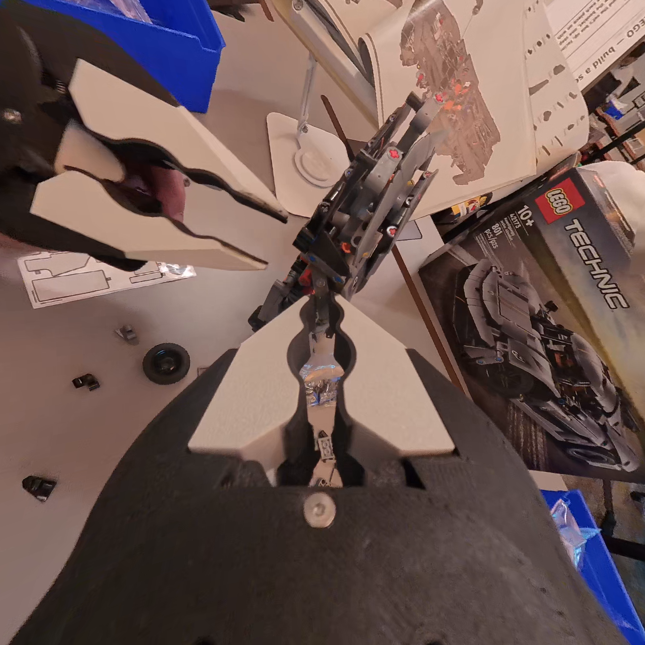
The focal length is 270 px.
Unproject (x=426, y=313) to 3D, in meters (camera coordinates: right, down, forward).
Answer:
(0.198, -0.016, 0.516)

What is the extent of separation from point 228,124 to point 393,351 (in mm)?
522

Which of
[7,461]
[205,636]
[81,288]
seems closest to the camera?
[205,636]

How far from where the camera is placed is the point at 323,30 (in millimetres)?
321

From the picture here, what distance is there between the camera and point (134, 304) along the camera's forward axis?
0.30 meters

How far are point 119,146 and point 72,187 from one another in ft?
0.09

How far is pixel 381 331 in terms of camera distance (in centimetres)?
10.4

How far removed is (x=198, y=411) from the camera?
0.236ft

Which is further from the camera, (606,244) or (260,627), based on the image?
(606,244)

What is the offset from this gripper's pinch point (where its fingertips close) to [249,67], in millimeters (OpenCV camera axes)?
(-141, -475, 366)

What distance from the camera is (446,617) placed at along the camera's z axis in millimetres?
38

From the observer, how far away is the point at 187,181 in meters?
0.37

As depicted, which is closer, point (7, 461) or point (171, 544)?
point (171, 544)

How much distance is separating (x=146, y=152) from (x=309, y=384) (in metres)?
0.29

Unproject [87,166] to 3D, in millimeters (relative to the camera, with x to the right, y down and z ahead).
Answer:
(-117, -78, 135)

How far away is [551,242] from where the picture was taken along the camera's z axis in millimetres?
358

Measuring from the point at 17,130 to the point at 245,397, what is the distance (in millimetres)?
149

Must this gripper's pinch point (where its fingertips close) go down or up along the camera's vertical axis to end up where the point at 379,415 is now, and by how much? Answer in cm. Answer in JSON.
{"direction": "down", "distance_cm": 3.9}

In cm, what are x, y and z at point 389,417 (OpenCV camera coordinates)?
(1.8, 2.5, 7.1)

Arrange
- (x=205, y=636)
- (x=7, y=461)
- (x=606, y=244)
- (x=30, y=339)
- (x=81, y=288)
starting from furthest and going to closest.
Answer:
1. (x=606, y=244)
2. (x=81, y=288)
3. (x=30, y=339)
4. (x=7, y=461)
5. (x=205, y=636)

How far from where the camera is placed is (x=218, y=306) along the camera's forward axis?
34.0 cm

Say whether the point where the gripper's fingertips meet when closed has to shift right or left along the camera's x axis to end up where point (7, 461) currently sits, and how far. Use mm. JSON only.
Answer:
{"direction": "left", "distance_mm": 256}

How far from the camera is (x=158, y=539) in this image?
0.04 m

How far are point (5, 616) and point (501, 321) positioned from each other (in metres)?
0.60

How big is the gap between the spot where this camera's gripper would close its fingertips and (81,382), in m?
0.25

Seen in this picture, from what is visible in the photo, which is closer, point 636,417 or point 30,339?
point 30,339

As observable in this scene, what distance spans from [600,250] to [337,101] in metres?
0.59
